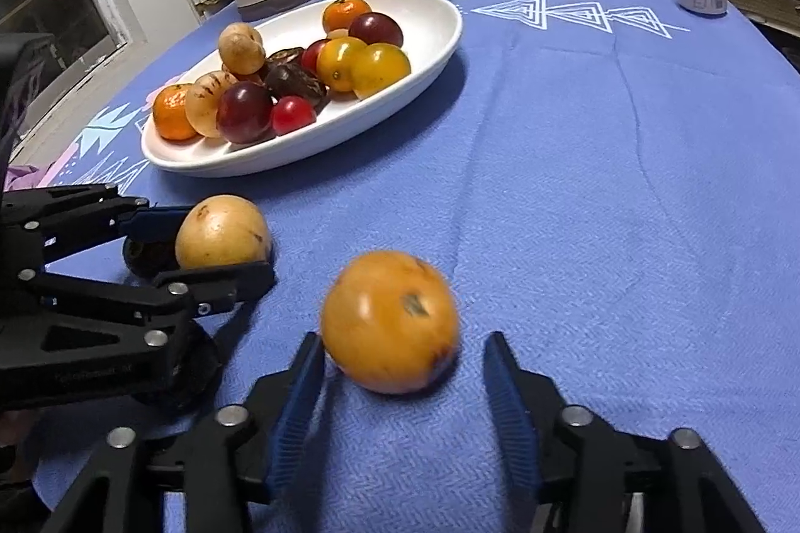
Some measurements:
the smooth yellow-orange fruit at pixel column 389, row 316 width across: 4.3 centimetres
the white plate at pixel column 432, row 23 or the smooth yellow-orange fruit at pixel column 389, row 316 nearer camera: The smooth yellow-orange fruit
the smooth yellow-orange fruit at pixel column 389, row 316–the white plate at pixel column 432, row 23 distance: 25.7 centimetres
